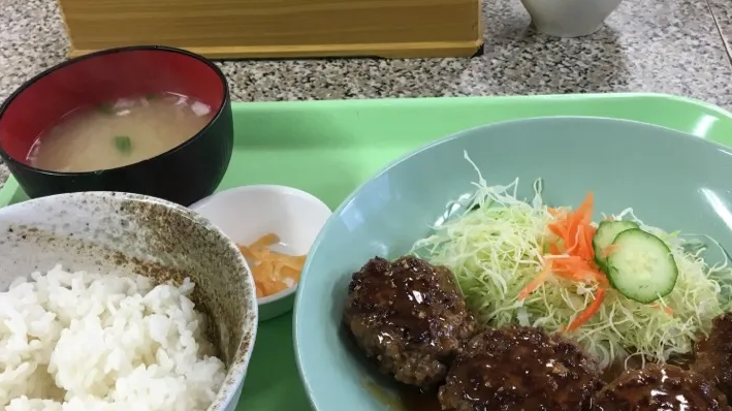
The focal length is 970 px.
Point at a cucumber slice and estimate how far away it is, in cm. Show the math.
Location: (641, 266)
Edge pixels: (617, 234), (664, 295)
Size in pixels = sqrt((664 - 617)^2 + (295 - 234)^2) = 77 px
Physical size ≈ 3.6 cm
Distance = focal length * physical size / size in pixels = 970 * 3.6 / 77 = 45.4 cm
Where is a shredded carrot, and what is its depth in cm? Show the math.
Location: (571, 256)
Edge pixels: (570, 330), (590, 192)
Size in pixels = sqrt((590 - 570)^2 + (330 - 192)^2) = 139 px
Physical size ≈ 6.7 cm
Distance = focal length * physical size / size in pixels = 970 * 6.7 / 139 = 46.8 cm
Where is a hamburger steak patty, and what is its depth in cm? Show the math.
Location: (520, 388)
Edge pixels: (442, 388), (597, 388)
Size in pixels = 597 - 442 = 155 px
Physical size ≈ 6.5 cm
Distance = focal length * physical size / size in pixels = 970 * 6.5 / 155 = 40.7 cm
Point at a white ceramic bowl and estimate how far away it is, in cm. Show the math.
Location: (266, 219)
Edge pixels: (236, 187), (295, 293)
Size in pixels = sqrt((295 - 236)^2 + (293 - 187)^2) = 121 px
Physical size ≈ 6.2 cm
Distance = focal length * physical size / size in pixels = 970 * 6.2 / 121 = 49.7 cm
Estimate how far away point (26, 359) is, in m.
0.399
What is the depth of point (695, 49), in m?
0.624
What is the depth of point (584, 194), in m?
0.494
